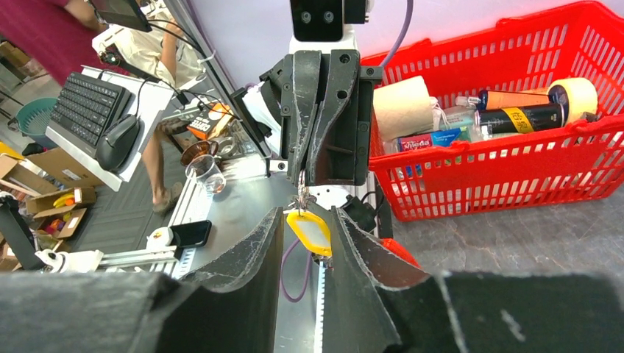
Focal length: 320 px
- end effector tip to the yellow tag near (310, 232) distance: 1.5 centimeters
